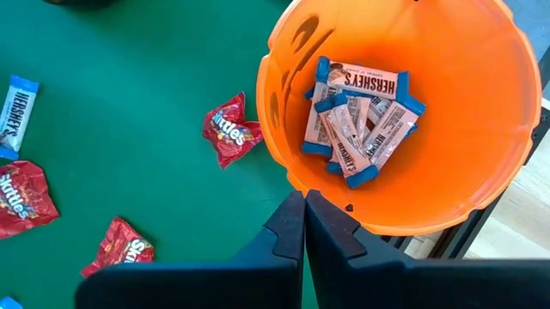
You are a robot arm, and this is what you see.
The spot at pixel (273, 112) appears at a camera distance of 8.2 inches.
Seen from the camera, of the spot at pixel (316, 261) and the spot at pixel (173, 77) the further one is the spot at pixel (173, 77).
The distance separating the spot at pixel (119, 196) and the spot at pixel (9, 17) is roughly 9.9 inches.
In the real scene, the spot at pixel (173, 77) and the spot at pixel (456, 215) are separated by 12.0 inches, point to point.
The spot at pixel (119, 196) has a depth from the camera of 12.8 inches.
